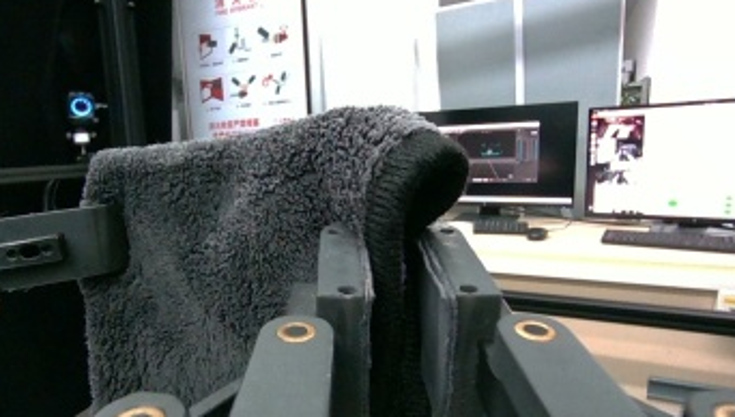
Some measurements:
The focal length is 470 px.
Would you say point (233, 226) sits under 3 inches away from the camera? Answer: no
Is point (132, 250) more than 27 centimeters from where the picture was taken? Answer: no
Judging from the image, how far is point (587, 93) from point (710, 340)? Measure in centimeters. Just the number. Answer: 96.8
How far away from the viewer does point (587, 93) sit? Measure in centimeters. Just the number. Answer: 179.8
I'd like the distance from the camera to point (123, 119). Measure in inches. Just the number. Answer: 57.8
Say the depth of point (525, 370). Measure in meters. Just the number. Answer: 0.061
